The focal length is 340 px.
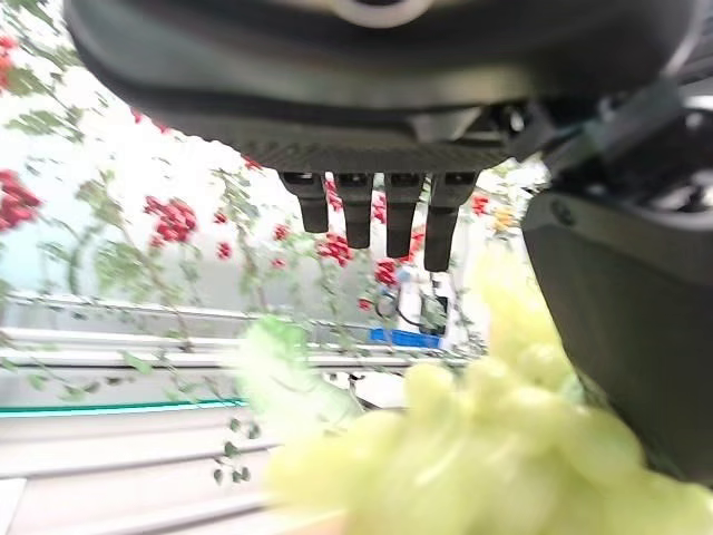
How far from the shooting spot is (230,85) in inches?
2.02

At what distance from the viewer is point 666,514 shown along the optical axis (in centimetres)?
8.9

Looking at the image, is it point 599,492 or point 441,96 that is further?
point 599,492

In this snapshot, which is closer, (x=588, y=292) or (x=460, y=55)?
(x=460, y=55)

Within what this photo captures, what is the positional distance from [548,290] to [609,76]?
1.77 inches

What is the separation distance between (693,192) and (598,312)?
27mm

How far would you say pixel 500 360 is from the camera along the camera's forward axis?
0.142m

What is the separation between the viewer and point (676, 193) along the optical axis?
0.056m

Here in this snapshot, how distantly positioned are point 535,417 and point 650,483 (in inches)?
1.13

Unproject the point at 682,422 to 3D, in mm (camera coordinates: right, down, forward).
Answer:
(69, 32, 75)

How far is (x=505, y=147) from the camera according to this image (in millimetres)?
63

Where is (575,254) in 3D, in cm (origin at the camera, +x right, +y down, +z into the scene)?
(4.1, -0.5, 6.9)

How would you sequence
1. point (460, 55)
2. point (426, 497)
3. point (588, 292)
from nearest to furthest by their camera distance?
point (460, 55) < point (588, 292) < point (426, 497)

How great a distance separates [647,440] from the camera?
0.083 metres

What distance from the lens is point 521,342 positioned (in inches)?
5.49

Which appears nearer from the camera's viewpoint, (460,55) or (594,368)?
(460,55)

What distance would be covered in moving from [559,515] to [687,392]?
0.052 m

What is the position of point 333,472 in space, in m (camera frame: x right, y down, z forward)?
(-0.014, 0.067, 0.117)

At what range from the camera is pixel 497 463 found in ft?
0.337

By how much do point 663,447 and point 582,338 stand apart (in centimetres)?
3.7

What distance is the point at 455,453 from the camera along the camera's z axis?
0.109 m

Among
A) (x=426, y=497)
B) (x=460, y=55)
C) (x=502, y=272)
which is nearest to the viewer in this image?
(x=460, y=55)
